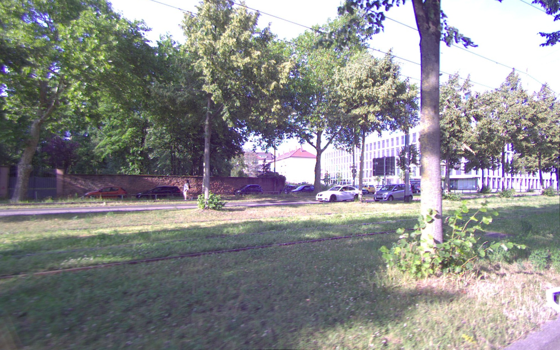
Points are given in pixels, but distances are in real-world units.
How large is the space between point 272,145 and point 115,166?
18965 millimetres

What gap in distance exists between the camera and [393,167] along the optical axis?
32.7 m

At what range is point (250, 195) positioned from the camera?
27.4 m

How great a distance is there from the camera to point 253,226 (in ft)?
27.3

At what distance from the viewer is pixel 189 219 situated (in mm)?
10335

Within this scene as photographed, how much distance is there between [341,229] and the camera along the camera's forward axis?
26.3 ft

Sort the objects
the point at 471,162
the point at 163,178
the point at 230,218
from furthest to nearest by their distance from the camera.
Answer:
the point at 471,162 → the point at 163,178 → the point at 230,218

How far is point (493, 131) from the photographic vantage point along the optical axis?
2742 cm

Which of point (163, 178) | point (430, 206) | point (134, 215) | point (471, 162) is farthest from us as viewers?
point (471, 162)

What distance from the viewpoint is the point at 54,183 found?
2936cm

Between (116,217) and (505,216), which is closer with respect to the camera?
(116,217)

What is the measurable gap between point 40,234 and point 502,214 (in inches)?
650

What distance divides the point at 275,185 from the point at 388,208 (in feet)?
101

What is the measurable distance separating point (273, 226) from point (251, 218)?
199 cm

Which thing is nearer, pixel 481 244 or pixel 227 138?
pixel 481 244

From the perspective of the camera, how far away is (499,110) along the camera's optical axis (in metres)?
27.4

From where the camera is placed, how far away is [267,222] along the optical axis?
9.26 metres

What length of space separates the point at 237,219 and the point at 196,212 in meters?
2.94

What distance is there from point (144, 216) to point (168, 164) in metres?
28.8

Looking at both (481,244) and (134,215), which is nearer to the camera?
(481,244)

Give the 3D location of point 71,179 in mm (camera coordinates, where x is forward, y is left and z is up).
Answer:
(29724, 21846, -221)

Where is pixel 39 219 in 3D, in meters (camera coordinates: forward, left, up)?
(9.95, 8.42, -1.42)

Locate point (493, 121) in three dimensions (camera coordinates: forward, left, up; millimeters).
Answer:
(27351, -20157, 5130)
